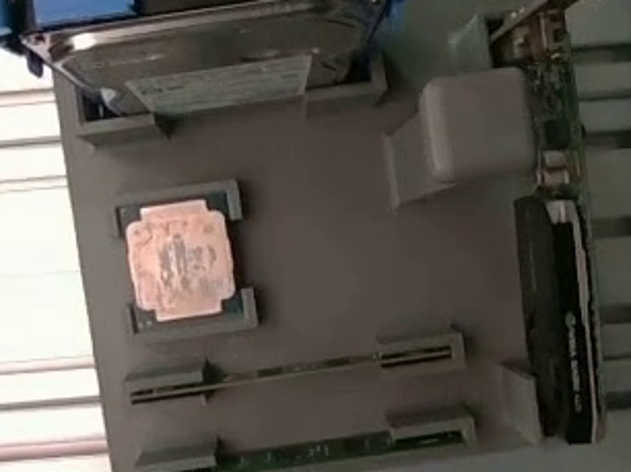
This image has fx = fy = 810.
distance from the hard drive @ (209,34) to the ram sticks @ (287,456), in inches? No need to be exact. Just the number. -> 8
distance from the silver processor chip @ (184,258) to the holder @ (312,219), in inches? No need to be exact. Just the number. -> 2
distance from the dark expansion card @ (561,304) to the surface at (190,48), in inches? No need to be exact. Just the number. -> 6
distance from the surface at (133,64) to the surface at (264,217), in inches? No need to be exact. Just the number. -> 5
distance from the surface at (491,17) to the surface at (467,314), in inches? No need to be exact. Just the number. -> 5
